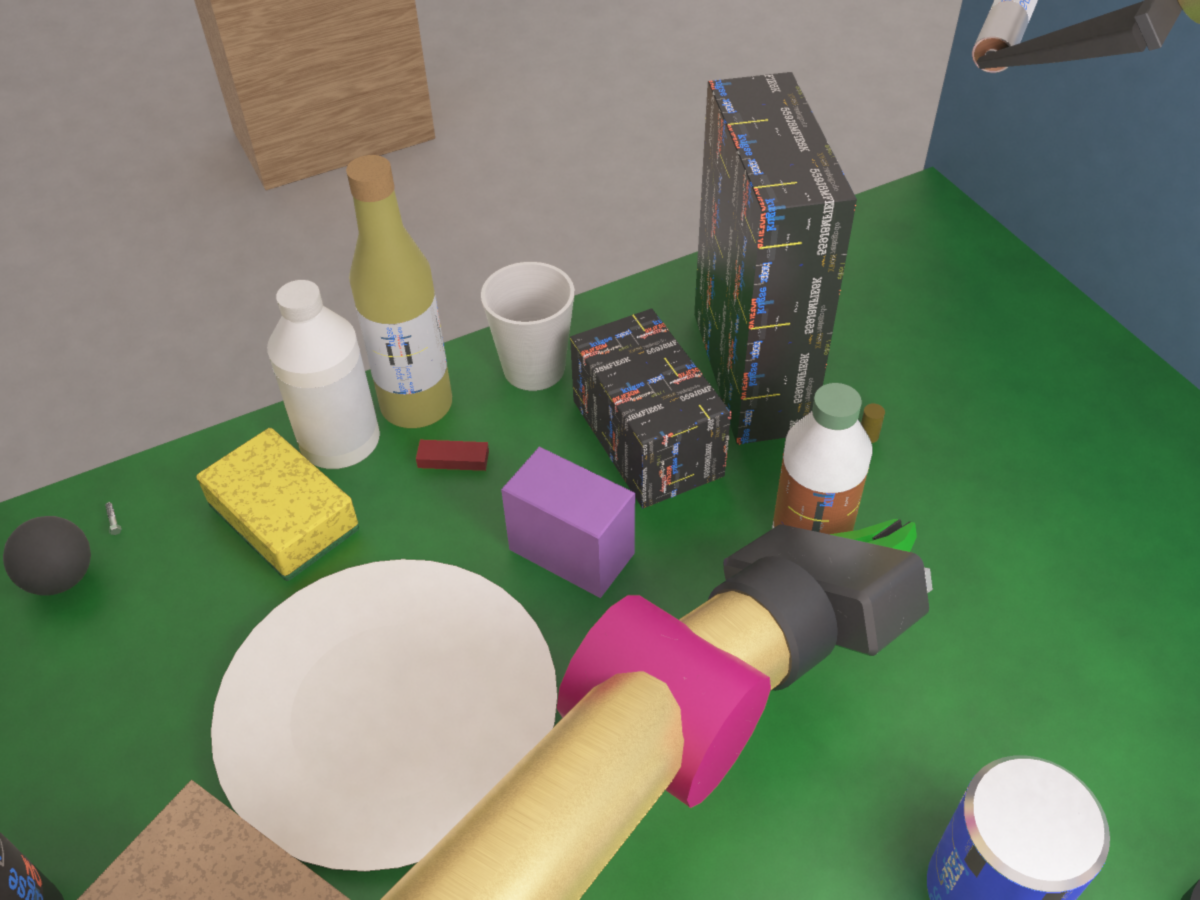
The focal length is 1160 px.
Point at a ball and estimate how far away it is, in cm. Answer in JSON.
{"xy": [46, 555], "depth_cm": 80.3}
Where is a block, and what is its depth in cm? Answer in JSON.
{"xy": [570, 521], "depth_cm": 78.3}
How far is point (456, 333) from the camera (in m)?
1.938
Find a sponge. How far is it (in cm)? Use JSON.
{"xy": [279, 503], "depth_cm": 84.5}
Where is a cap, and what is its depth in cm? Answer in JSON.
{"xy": [873, 421], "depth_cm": 90.1}
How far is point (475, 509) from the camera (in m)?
0.885
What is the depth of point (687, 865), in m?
0.704
